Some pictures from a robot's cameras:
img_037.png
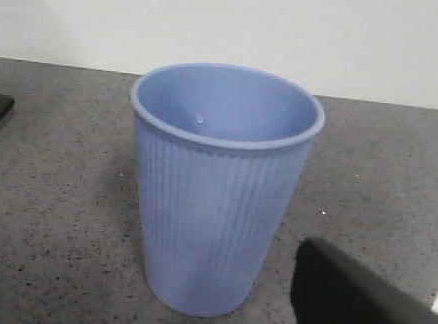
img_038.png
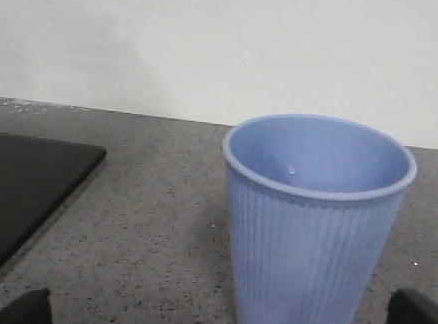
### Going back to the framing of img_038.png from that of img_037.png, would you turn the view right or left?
Left.

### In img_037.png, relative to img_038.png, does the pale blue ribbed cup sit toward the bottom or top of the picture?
Top.

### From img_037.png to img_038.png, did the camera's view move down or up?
Up.

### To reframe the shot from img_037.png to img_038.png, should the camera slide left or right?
Left.

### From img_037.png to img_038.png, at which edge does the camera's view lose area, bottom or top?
Bottom.

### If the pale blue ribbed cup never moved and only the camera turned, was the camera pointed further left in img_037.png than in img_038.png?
No.

